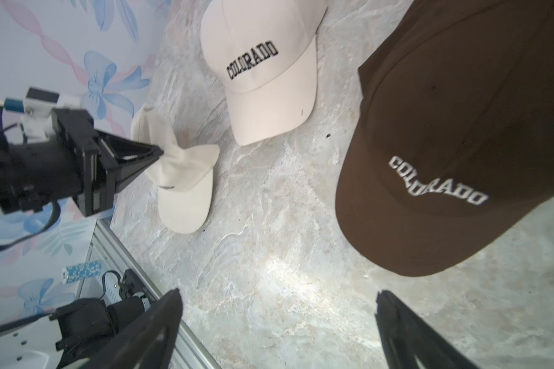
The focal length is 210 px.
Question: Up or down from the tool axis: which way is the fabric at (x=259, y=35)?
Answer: up

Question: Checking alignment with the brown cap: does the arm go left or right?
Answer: right

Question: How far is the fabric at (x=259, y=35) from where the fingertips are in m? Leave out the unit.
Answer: 0.29

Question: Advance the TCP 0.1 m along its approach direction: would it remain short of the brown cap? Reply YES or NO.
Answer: NO

